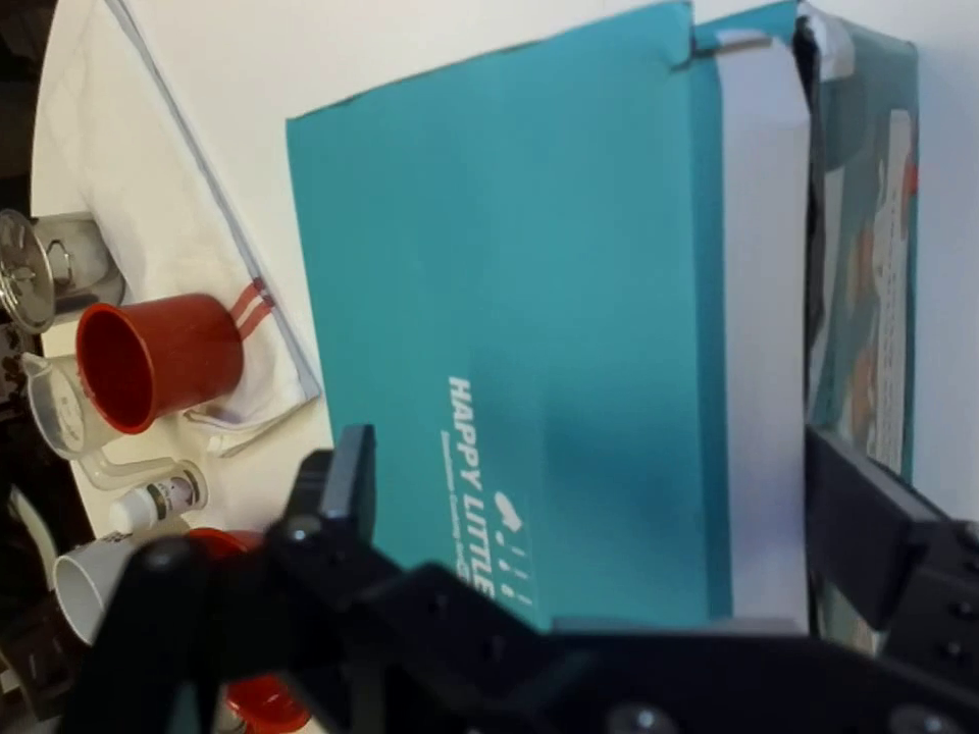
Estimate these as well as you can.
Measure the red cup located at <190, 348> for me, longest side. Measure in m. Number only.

0.119

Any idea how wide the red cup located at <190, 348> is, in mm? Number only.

79

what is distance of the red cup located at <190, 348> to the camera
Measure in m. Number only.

0.504

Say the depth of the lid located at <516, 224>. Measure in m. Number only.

0.169

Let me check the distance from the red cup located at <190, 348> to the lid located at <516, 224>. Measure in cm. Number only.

38.2

